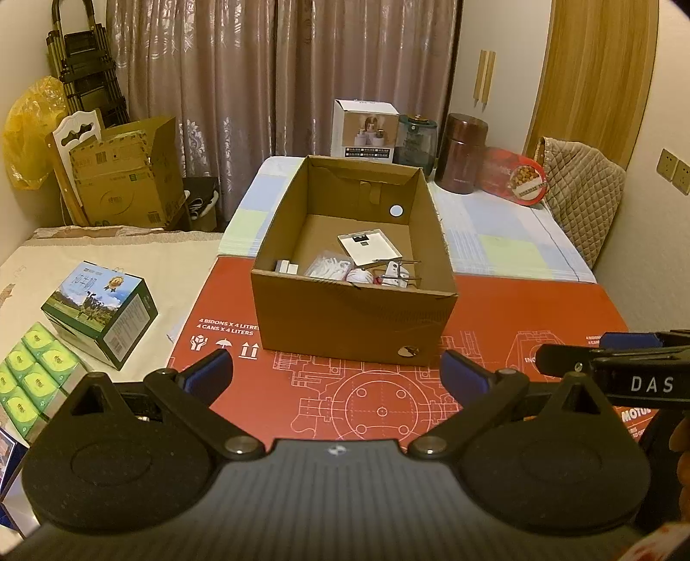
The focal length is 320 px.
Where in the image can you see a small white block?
(291,268)

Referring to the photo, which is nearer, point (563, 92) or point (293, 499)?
point (293, 499)

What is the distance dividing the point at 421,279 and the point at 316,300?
20.4 centimetres

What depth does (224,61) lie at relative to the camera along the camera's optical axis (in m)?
1.295

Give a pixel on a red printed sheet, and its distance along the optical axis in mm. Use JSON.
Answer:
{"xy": [518, 311], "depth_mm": 473}

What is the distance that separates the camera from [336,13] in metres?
1.181

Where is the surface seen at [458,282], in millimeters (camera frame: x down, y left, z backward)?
(14, -205, -520)

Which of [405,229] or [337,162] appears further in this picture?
[405,229]

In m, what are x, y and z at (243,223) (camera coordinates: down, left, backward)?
(-0.099, 0.183, -0.607)

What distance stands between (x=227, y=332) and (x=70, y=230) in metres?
1.184

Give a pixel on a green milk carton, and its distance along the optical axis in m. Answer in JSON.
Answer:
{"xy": [101, 309], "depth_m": 0.596}

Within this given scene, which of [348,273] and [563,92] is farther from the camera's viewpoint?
[563,92]

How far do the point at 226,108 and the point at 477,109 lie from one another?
1.236 metres

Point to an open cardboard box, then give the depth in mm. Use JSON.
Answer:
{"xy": [345, 319], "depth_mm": 341}

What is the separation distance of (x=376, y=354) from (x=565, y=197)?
2.819ft

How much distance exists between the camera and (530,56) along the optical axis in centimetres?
67.2

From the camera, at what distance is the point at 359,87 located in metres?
1.399

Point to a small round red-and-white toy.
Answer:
(359, 276)

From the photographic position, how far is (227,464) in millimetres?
53

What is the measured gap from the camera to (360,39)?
1.243 metres

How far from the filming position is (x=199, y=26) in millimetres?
1156

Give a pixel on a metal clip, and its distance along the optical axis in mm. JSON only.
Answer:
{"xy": [399, 272], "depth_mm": 498}

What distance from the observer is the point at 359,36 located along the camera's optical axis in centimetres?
123.6
